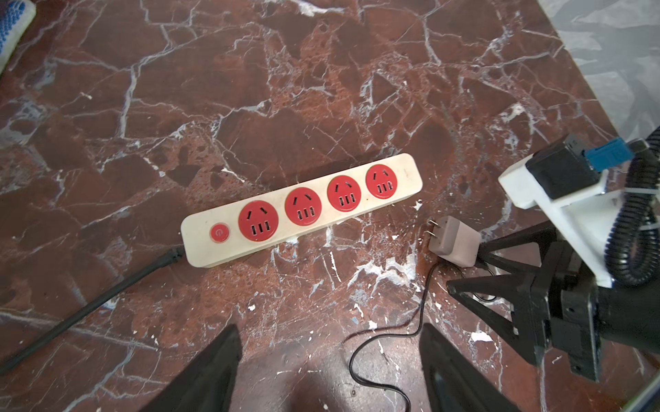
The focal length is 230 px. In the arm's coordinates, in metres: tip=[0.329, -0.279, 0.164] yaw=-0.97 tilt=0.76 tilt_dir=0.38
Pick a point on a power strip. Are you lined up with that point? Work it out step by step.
Power strip: at (225, 232)
Where the gripper would land if lowered straight down: (298, 297)
Error right in the image ≈ -0.071 m
Error up in the image ≈ 0.057 m
Image right, in the arm's axes = (cos(yaw), sin(yaw)) = (cos(-0.97), sin(-0.97)) = (0.565, -0.825)
Image up, in the arm's axes = (-sin(yaw), cos(yaw)) = (0.825, 0.565)
Move = error right × image right + error up × image up = -0.071 × (0.565, -0.825) + 0.057 × (0.825, 0.565) = (0.007, 0.091) m
Target = tip + move = (0.329, -0.279) + (0.007, 0.091) = (0.336, -0.188) m
Distance to move = √(0.007² + 0.091²) = 0.091 m
Lined up (within 0.02 m)? 0.091 ≥ 0.02, so no
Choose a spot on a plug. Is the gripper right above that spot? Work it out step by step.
Plug: at (454, 242)
Where the gripper would land if lowered straight down: (298, 297)
Error right in the image ≈ 0.168 m
Error up in the image ≈ 0.054 m
Image right, in the arm's axes = (cos(yaw), sin(yaw)) = (cos(-0.97), sin(-0.97)) = (0.565, -0.825)
Image up, in the arm's axes = (-sin(yaw), cos(yaw)) = (0.825, 0.565)
Move = error right × image right + error up × image up = 0.168 × (0.565, -0.825) + 0.054 × (0.825, 0.565) = (0.139, -0.108) m
Target = tip + move = (0.329, -0.279) + (0.139, -0.108) = (0.468, -0.387) m
Distance to move = √(0.139² + (-0.108)²) = 0.176 m
Lined up (within 0.02 m)? 0.176 ≥ 0.02, so no
